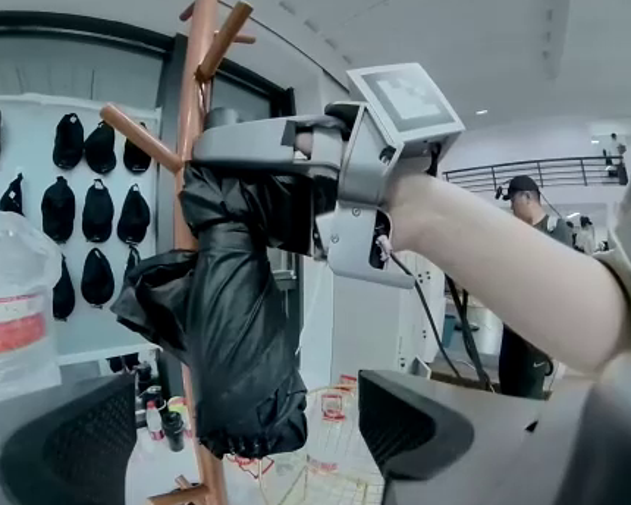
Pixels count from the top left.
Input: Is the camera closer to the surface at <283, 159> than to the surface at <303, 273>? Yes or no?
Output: Yes.
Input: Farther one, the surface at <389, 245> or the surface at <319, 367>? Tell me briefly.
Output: The surface at <319, 367> is deeper.
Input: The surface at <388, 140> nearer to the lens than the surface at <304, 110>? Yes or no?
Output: Yes.
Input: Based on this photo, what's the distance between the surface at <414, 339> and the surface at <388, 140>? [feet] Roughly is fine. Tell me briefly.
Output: 5 feet
